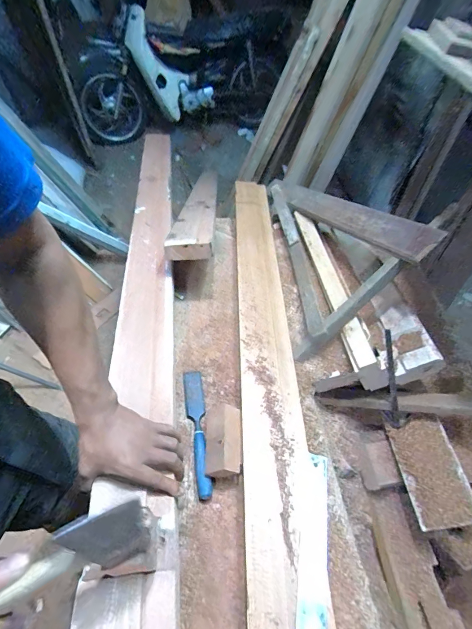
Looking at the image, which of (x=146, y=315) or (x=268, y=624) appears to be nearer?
(x=268, y=624)

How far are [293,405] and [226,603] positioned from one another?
0.302m

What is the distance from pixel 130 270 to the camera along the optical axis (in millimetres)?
787

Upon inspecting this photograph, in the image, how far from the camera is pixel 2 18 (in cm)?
181.1

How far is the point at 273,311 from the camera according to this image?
2.487 ft

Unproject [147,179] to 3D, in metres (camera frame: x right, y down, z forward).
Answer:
(-0.313, -0.478, 1.140)

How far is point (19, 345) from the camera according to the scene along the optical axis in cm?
142.7

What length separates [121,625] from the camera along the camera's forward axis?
0.353 m

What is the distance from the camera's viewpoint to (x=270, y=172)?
2298 mm

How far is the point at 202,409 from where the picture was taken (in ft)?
2.075

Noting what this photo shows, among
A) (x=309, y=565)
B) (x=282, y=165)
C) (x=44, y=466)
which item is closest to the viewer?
(x=309, y=565)

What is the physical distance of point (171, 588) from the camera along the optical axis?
382mm

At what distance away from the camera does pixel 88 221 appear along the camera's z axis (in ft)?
5.664

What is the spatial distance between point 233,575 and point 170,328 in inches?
17.06

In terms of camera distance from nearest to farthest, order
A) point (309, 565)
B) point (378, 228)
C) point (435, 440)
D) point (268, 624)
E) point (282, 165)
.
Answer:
1. point (268, 624)
2. point (309, 565)
3. point (435, 440)
4. point (378, 228)
5. point (282, 165)

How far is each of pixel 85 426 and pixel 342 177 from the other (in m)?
1.922

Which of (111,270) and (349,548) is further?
(111,270)

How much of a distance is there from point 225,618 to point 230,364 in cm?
40.8

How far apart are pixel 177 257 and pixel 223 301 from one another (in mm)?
171

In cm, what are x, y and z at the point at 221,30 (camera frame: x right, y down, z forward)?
(-9.6, -187.0, 211.8)

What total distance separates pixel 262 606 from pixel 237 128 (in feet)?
9.242

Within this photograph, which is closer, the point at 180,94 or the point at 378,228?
the point at 378,228

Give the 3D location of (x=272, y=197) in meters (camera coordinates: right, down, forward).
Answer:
(0.129, -0.413, 1.132)
